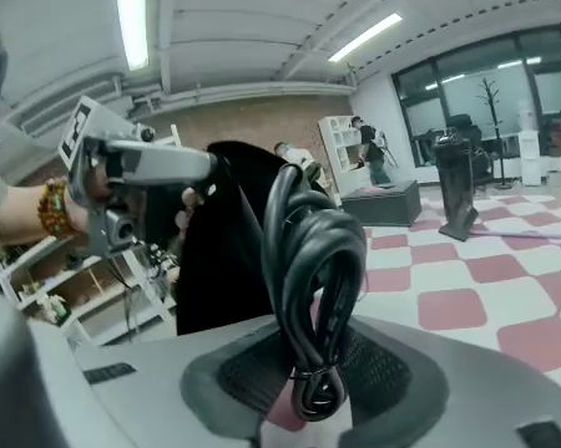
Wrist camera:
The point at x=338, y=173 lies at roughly three hundred sixty-two centimetres from the camera.
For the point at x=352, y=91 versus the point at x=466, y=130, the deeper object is the point at x=352, y=91.
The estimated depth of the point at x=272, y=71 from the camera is two hundred seventy-nine centimetres.
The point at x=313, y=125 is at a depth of three hundred fifty centimetres.
